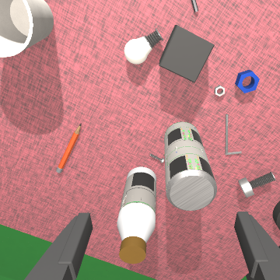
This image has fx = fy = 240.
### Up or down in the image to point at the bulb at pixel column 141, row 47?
Up.

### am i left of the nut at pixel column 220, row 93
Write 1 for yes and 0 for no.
1

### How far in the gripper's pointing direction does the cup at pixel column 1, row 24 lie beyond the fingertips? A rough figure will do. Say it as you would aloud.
Twenty-two centimetres.

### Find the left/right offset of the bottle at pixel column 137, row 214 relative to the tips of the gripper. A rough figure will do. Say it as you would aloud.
Three centimetres left.

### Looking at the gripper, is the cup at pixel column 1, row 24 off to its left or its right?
Left.

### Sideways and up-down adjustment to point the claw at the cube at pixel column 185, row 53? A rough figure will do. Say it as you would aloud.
Two centimetres right; five centimetres up.

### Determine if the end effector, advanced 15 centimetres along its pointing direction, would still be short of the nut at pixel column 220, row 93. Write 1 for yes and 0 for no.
1

